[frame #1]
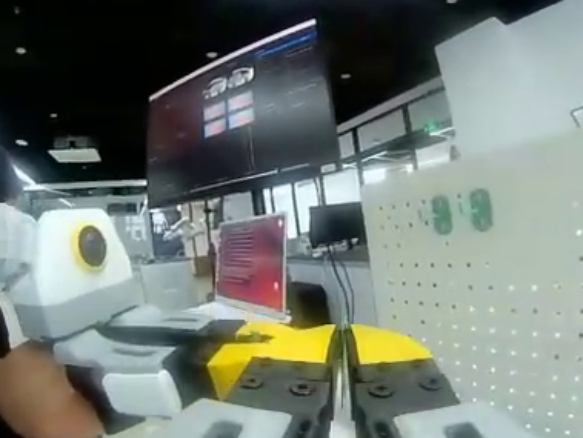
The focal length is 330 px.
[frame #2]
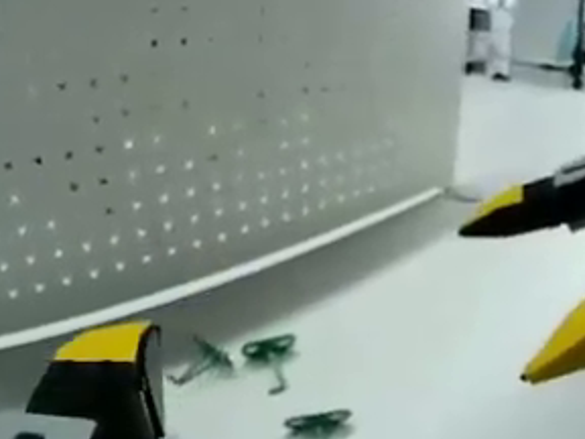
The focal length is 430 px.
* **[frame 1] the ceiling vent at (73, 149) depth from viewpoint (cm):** 442.7
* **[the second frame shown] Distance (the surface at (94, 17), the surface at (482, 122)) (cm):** 99.6
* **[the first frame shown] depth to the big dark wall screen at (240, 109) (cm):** 72.4
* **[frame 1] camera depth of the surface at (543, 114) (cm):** 194.8
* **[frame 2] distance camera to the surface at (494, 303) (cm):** 37.3
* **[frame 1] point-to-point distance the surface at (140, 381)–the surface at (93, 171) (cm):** 641.9
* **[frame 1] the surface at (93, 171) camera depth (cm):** 528.0
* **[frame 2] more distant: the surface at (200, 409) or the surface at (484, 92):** surface at (484, 92)
